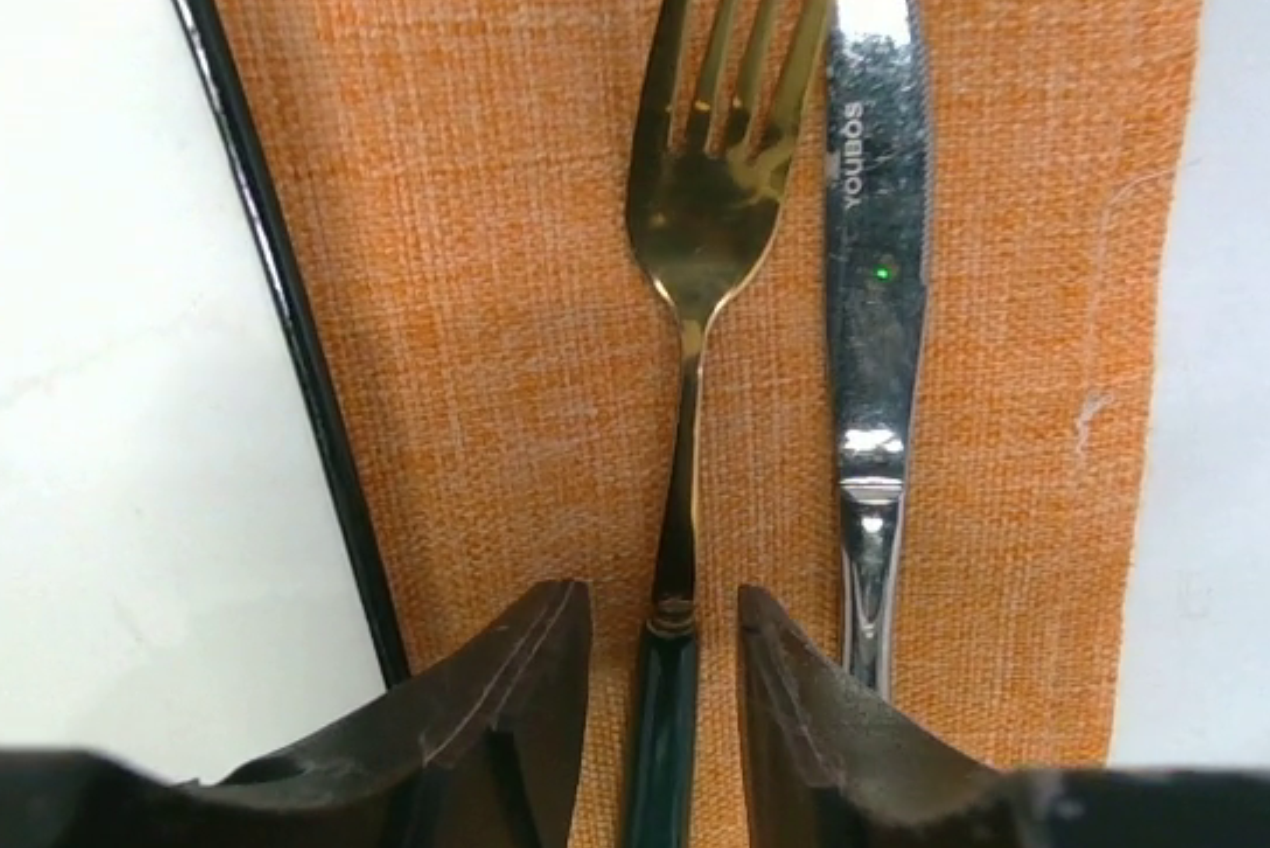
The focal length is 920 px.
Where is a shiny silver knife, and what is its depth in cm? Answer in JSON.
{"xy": [876, 50], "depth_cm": 12.8}
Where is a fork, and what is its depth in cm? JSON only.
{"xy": [706, 190], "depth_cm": 13.3}
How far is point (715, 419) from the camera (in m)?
0.15
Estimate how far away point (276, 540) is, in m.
0.13
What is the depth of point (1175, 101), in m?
0.13
